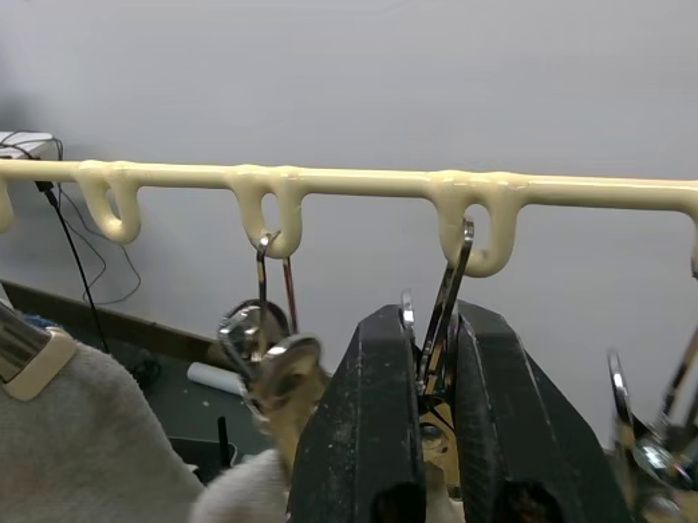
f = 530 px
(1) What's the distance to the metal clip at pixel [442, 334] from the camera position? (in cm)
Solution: 9.6 cm
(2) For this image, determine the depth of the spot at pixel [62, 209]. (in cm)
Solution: 121.5 cm
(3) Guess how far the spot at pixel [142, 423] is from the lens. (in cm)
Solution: 19.7 cm
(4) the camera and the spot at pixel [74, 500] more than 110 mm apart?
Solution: Yes
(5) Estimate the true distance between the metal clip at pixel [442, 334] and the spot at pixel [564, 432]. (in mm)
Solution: 34 mm
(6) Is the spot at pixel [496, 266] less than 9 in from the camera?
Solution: Yes
